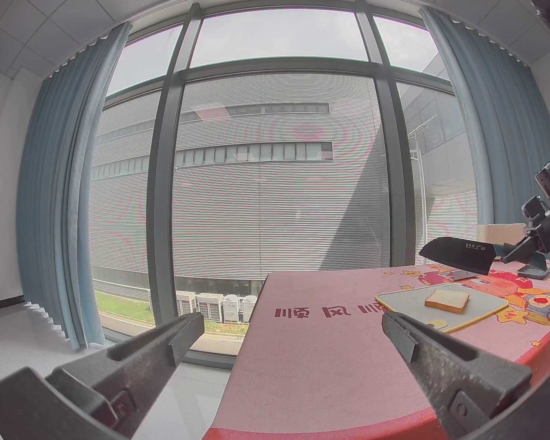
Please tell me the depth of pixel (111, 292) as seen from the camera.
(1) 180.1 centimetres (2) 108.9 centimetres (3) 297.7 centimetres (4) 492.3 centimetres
2
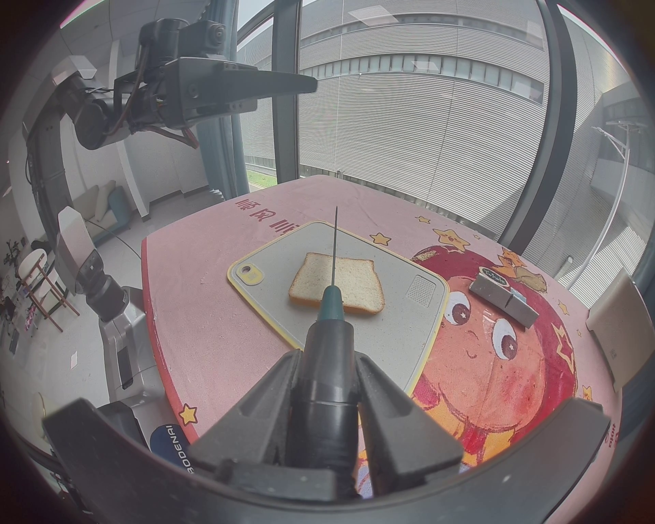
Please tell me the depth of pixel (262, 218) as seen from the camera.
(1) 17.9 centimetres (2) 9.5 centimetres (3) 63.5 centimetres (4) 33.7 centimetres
4
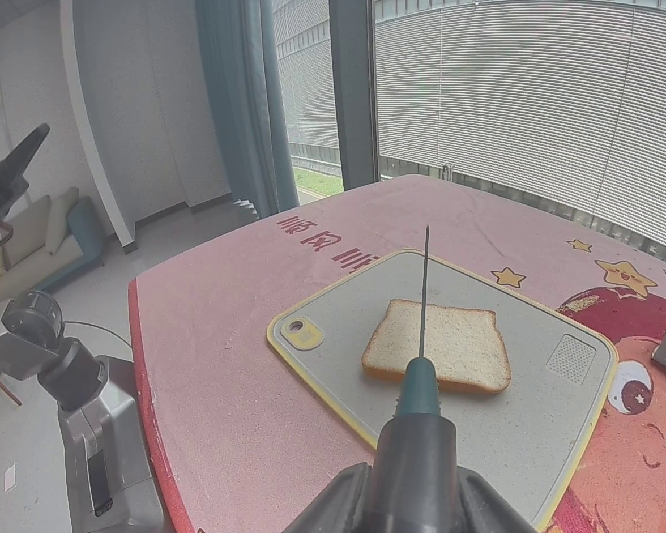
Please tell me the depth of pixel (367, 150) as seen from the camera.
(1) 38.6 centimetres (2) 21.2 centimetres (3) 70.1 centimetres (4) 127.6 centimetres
4
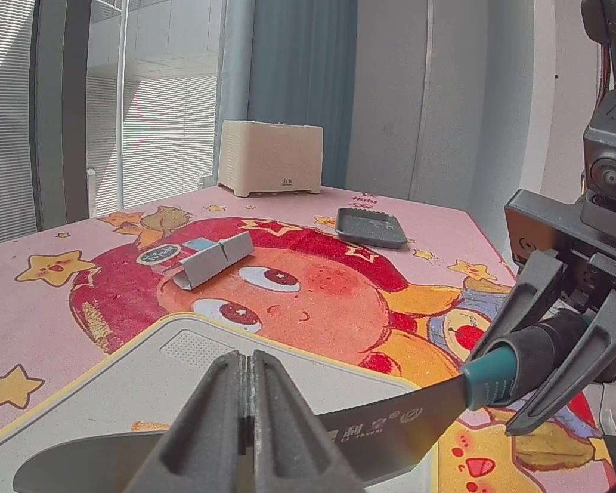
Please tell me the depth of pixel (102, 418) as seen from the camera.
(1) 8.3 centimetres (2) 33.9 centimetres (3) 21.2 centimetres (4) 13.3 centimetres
4
